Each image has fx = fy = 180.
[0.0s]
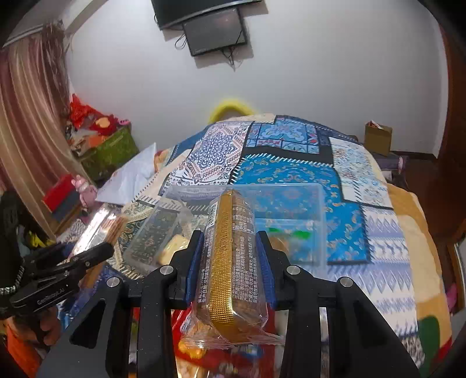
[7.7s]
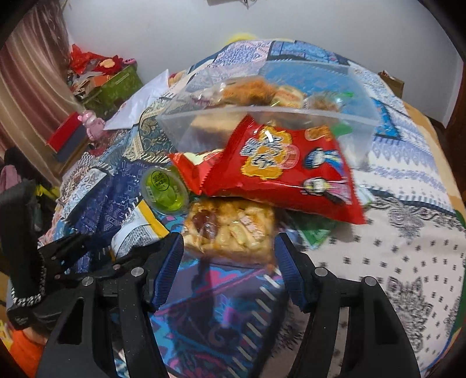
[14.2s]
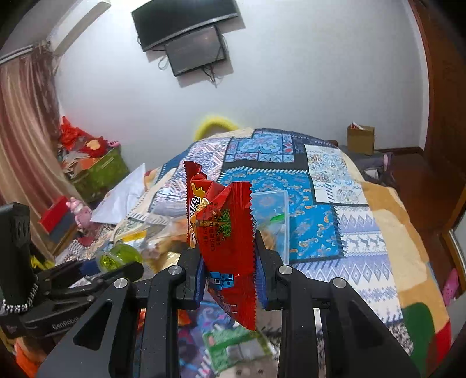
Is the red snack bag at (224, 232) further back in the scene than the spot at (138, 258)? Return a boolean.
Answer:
false
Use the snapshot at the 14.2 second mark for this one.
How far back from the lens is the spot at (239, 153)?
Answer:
about 0.498 m
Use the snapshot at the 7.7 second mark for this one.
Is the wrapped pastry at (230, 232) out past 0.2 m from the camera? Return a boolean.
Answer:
false
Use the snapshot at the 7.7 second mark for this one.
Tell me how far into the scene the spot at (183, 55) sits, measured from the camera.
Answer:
about 1.110 m
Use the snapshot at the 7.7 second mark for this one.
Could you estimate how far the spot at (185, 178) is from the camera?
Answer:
about 0.148 m
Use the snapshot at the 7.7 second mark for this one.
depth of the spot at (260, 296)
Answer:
about 0.116 m
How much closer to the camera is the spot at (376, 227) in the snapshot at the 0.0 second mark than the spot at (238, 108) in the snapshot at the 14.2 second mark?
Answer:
1.009 m
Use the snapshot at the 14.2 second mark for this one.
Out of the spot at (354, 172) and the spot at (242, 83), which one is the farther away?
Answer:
the spot at (242, 83)
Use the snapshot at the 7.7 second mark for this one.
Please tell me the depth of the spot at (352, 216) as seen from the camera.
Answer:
about 0.096 m
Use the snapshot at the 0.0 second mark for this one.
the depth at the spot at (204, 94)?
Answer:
about 1.195 m
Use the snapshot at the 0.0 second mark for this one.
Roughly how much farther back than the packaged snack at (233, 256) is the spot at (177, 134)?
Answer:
about 1.373 m
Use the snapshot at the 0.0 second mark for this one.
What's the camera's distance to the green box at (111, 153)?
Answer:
about 1.267 m
